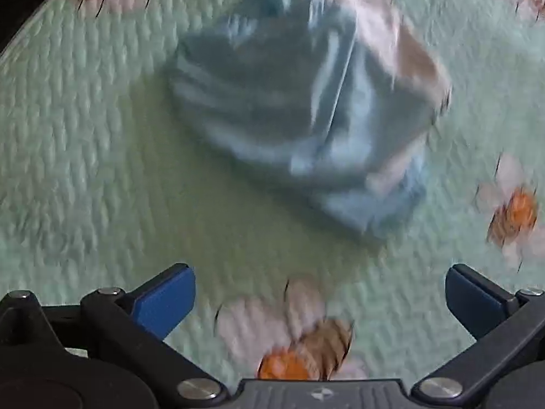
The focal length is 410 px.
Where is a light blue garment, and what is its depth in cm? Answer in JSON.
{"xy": [281, 87], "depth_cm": 39.6}
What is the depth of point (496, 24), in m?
0.55
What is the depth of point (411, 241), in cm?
43.4
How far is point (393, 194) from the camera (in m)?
0.44
